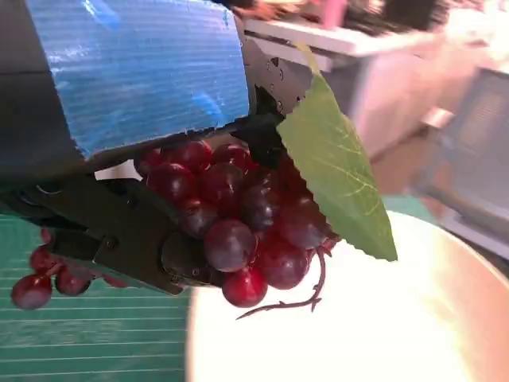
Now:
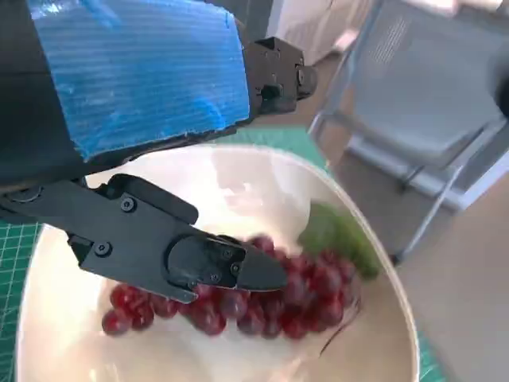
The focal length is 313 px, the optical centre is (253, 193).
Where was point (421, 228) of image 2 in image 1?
out of view
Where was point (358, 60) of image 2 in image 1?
[452, 136]
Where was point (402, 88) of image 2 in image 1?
[508, 161]
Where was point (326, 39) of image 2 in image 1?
[407, 119]
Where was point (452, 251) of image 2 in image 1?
out of view
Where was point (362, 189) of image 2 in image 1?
hidden
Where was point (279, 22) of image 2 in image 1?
[361, 106]
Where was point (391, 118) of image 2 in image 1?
[498, 194]
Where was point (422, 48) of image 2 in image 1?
out of view
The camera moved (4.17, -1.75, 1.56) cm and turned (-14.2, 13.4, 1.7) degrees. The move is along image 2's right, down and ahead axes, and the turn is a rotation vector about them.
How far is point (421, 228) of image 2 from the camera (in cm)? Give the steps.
In image 1: out of view, so can't triangulate
Depth: about 127.8 cm
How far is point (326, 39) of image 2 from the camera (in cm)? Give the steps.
In image 1: (407, 119)
Lens distortion: small
Without the rotation = (407, 119) rotated by (14.2, -13.4, -1.7) degrees = (330, 37)
Shift in x = 330 - 326 = 4 px, too small to triangulate
Depth: about 209.0 cm
